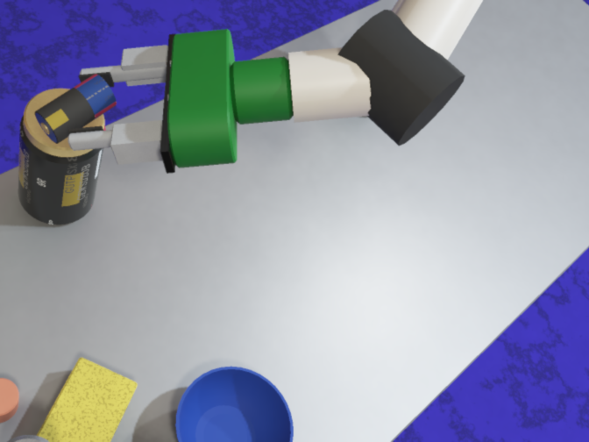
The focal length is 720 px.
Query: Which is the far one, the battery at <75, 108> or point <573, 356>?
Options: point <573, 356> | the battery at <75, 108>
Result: point <573, 356>
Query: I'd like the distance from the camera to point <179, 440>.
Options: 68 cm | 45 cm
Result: 68 cm
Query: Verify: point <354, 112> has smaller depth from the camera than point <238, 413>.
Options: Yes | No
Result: Yes
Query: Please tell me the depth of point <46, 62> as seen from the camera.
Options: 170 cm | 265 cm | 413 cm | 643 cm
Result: 170 cm
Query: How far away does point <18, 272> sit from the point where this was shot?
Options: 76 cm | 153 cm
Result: 76 cm
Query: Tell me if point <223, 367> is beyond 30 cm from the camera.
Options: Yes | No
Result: Yes
